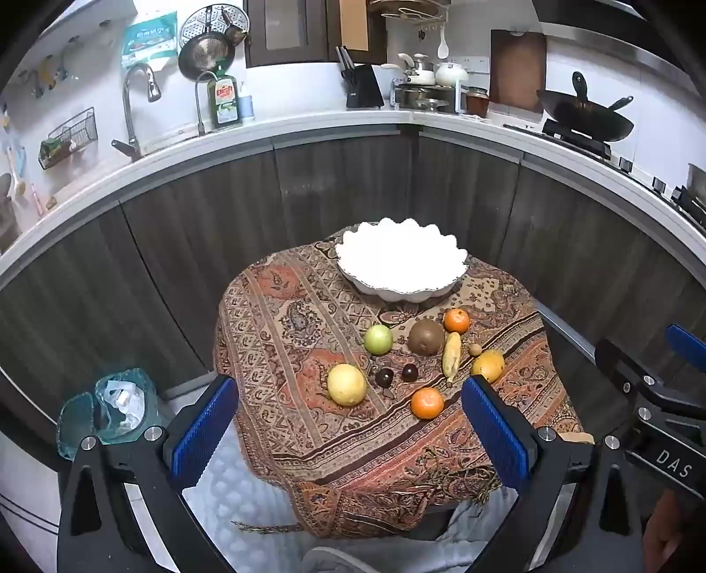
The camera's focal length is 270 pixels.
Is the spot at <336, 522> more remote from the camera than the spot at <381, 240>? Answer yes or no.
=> No.
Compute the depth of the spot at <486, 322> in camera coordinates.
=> 483 mm.
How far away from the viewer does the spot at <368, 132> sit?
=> 667 mm.
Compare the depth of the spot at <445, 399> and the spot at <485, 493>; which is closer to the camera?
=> The spot at <485, 493>.
